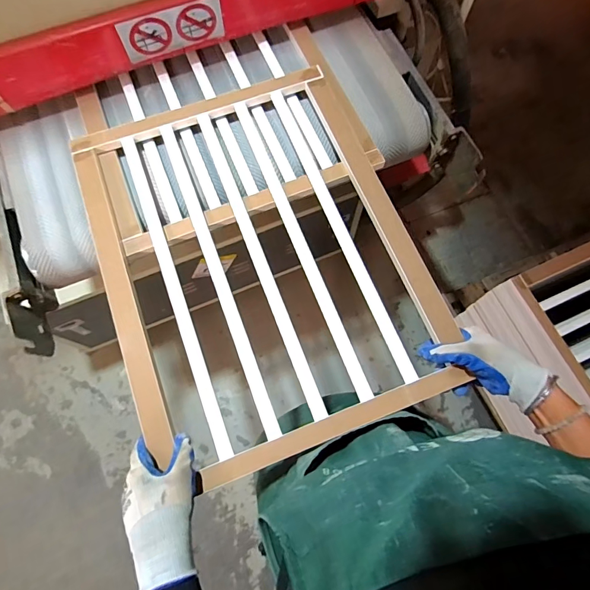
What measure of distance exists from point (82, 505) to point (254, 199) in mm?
1441

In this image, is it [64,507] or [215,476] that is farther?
[64,507]

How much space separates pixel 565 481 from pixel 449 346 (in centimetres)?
27.9

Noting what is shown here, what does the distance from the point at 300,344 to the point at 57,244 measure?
0.459 m

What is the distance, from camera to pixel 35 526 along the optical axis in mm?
1449

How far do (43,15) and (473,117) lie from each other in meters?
1.932

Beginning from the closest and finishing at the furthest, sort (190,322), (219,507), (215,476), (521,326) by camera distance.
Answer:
(215,476) → (190,322) → (521,326) → (219,507)

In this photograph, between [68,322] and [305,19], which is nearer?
[305,19]

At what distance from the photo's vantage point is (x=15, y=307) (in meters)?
0.644

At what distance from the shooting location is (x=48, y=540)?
1445mm

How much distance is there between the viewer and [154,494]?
457 millimetres

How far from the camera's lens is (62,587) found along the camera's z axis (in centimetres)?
141.6

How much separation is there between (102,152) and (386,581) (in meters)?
0.734

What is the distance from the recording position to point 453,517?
25.7cm

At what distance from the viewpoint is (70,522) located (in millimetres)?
1448

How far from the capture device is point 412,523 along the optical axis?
0.255 m

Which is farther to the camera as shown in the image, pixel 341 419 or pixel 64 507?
pixel 64 507

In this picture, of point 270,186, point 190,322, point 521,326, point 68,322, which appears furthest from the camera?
point 68,322

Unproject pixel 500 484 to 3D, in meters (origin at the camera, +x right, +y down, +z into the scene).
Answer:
(0.145, 0.133, 0.273)

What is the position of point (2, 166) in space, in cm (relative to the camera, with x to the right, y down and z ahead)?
(-54.4, -23.8, 71.8)

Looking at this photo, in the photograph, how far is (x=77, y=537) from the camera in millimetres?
1437

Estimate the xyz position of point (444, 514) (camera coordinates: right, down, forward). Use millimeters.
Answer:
(100, 148, 260)

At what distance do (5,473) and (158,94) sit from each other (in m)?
1.535
